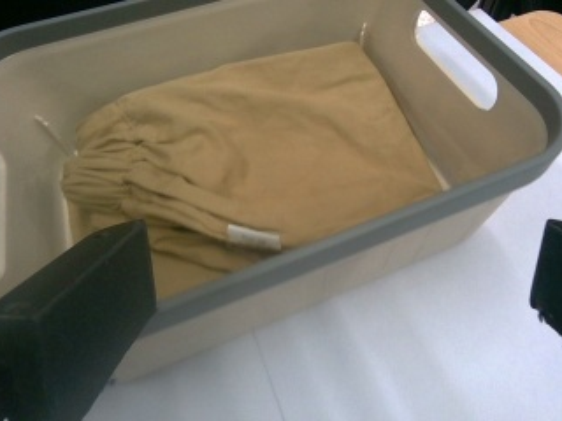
the tan garment located at column 264, row 144 longest dimension: 8.7 in.
the smooth grey plastic bin located at column 28, row 81 depth: 8.8 in.
